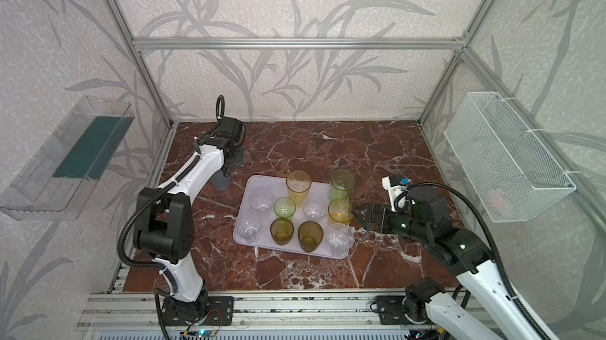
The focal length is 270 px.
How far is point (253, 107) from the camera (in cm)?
123.4
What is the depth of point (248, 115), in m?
1.269
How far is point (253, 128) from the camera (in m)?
1.223
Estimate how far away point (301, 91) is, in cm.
116.5
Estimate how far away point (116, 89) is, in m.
0.914
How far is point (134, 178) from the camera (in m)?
1.023
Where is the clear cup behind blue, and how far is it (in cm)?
(249, 229), 90.8 cm
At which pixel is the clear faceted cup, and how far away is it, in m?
(259, 203), 0.958 m
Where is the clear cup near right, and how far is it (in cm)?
(315, 210), 94.6 cm
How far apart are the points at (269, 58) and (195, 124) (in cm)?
47.0
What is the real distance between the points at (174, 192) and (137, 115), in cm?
68.1
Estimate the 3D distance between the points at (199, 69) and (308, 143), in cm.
54.5
